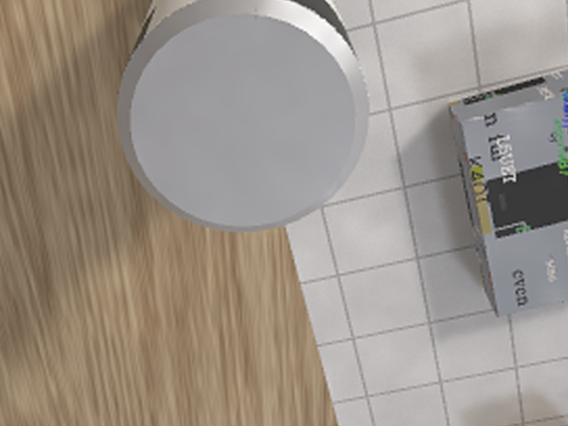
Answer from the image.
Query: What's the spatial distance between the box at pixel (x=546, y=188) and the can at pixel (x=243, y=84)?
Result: Roughly 174 mm.
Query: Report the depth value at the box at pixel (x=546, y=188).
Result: Roughly 341 mm.
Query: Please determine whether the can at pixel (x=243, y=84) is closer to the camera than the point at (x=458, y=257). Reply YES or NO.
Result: YES.
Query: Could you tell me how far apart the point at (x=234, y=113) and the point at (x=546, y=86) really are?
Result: Roughly 165 mm.
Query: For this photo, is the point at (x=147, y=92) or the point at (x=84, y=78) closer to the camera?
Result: The point at (x=147, y=92).
